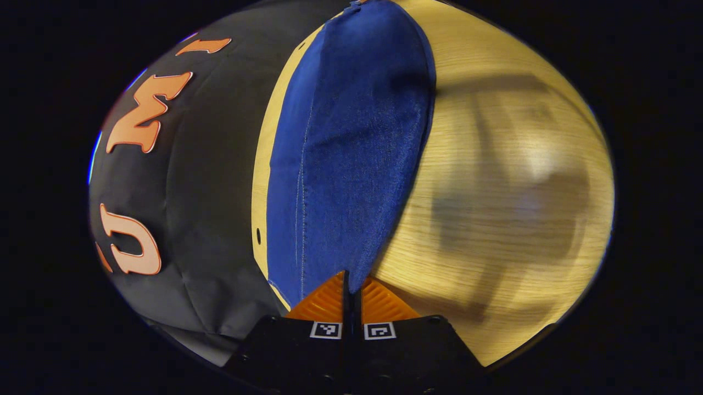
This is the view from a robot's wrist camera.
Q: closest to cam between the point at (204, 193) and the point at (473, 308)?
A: the point at (473, 308)
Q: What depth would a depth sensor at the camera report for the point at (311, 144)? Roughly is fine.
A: 7 in
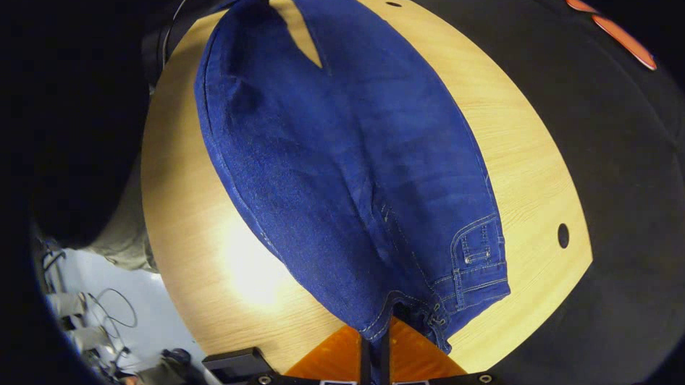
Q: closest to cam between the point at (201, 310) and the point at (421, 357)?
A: the point at (421, 357)
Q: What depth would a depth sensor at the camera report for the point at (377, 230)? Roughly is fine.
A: 9 in
